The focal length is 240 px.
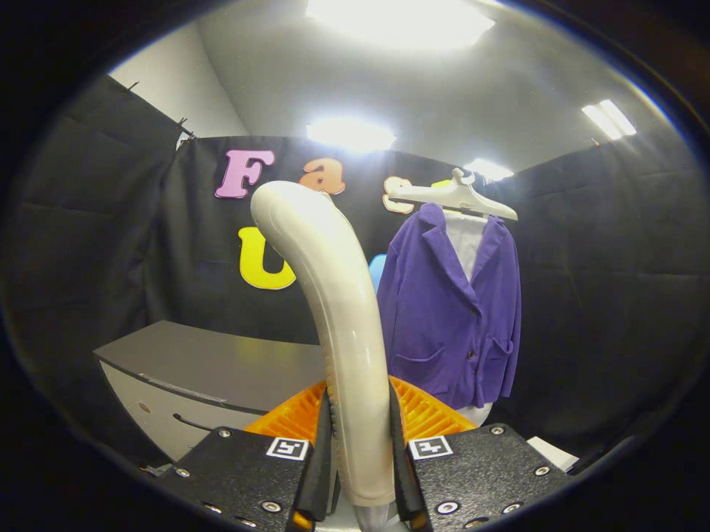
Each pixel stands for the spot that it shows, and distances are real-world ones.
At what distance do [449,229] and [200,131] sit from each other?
6.499 ft

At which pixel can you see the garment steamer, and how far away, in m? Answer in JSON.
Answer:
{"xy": [330, 295], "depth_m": 0.108}

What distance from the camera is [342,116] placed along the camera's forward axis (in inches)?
92.03

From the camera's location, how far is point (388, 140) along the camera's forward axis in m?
2.880

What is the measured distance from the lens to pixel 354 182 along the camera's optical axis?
113.1 cm

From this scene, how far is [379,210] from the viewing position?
3.748 ft

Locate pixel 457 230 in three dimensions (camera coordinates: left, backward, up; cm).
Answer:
(-24.8, -54.6, 10.2)

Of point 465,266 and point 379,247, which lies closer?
point 465,266

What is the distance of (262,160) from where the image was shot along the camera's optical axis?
1.030 meters

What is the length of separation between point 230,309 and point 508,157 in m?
3.934

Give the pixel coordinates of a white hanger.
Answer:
[452, 196]

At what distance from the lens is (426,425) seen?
76 millimetres

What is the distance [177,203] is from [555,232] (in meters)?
1.686

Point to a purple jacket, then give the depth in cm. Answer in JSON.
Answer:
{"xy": [452, 311], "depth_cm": 50.7}

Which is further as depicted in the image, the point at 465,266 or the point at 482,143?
the point at 482,143

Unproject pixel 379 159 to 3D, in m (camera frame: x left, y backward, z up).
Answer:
(-0.130, -1.182, 0.660)

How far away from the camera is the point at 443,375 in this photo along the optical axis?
48.4 cm

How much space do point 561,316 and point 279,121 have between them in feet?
10.947

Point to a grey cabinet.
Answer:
[205,370]

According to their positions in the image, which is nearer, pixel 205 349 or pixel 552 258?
pixel 205 349

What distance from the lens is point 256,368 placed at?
389mm
